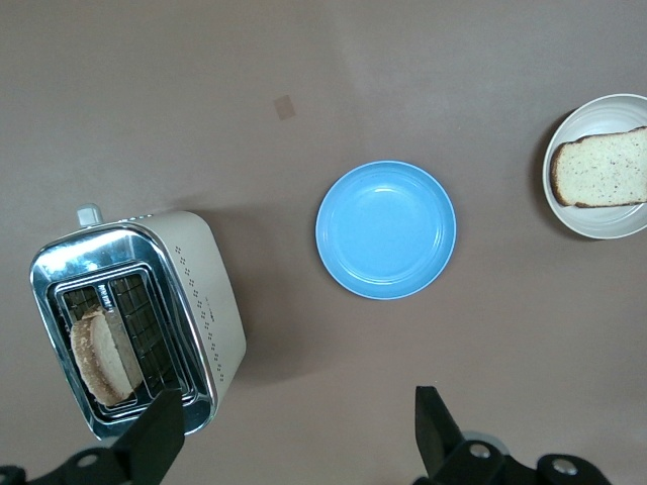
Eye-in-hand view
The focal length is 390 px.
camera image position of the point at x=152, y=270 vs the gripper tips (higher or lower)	higher
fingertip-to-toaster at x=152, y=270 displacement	left by 7 in / up by 1 in / forward by 10 in
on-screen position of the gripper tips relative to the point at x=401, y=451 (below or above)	above
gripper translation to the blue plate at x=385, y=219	right by 4 in / up by 3 in / forward by 16 in
